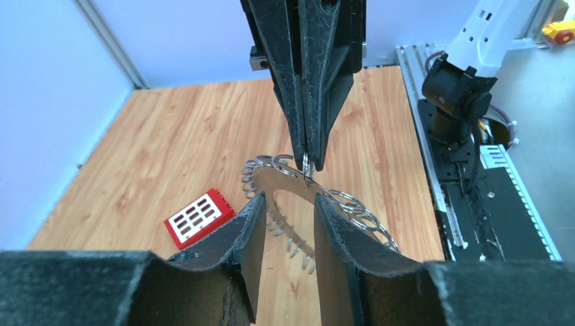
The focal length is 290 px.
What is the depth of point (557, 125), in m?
0.497
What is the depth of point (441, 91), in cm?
42.9
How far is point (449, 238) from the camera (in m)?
0.409
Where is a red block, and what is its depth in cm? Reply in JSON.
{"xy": [208, 213], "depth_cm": 46.6}
